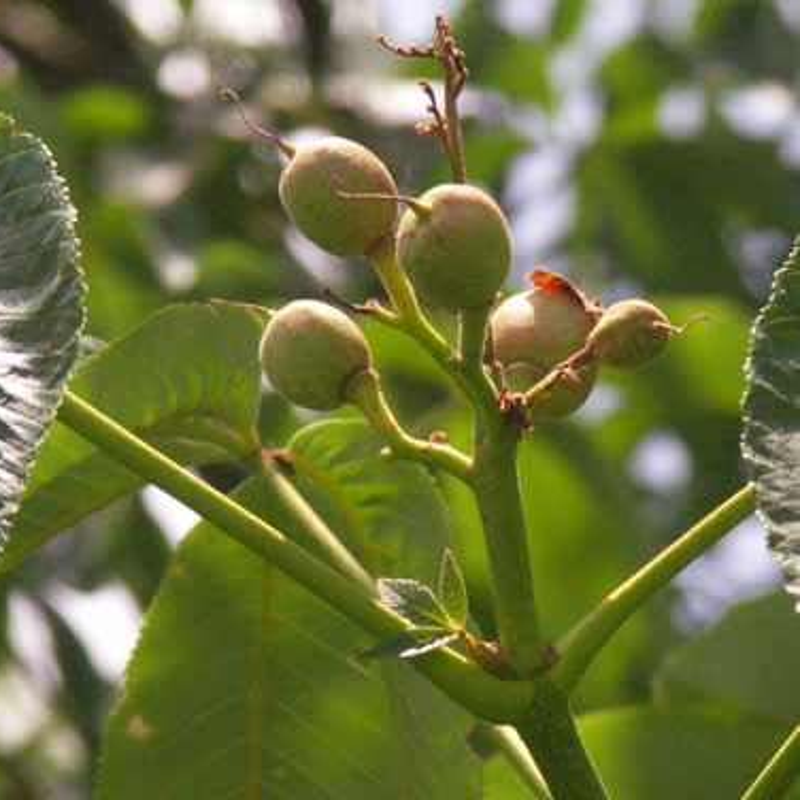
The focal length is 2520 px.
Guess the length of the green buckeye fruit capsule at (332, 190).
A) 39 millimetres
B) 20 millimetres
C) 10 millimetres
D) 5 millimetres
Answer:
A
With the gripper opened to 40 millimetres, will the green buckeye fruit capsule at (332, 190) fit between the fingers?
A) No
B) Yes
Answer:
B
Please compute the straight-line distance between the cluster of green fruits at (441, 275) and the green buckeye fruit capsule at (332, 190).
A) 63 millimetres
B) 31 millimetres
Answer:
B
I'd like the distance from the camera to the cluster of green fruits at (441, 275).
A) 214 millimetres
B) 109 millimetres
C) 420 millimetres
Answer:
C
